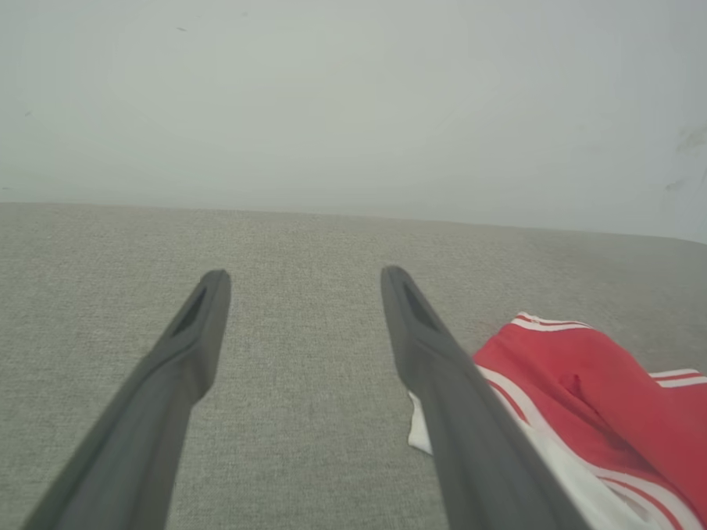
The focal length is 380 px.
Input: Estimate how far point [116, 230] lies from point [528, 5] in the physical scene. No need to be exact. Reply in plain English.
Output: Roughly 57 centimeters.
Input: Estimate how far point [283, 496] lies from point [183, 290] in the physical scene. No need to be exact. Reply in plain English.
Output: Roughly 16 centimeters.
Input: Estimate how far point [77, 131] lies from point [631, 403] in the physical scene. No need to be exact. Reply in plain English.
Output: Roughly 64 centimeters.
Input: Which is the far one, point [283, 496] or point [183, 290]? Reply in plain English.
Output: Point [183, 290] is further.
Input: What's the depth of point [528, 5] in this frame? No need to be exact. Reply in plain English.
Output: 50 centimeters, roughly.
Input: What's the range from the camera to point [631, 403]? No need to be exact. Reply in plain English.
Output: 21 centimeters from the camera.
Input: 58 centimeters: is point [116, 230] farther than that from the camera? Write 1 for yes and 0 for no.
Output: 0
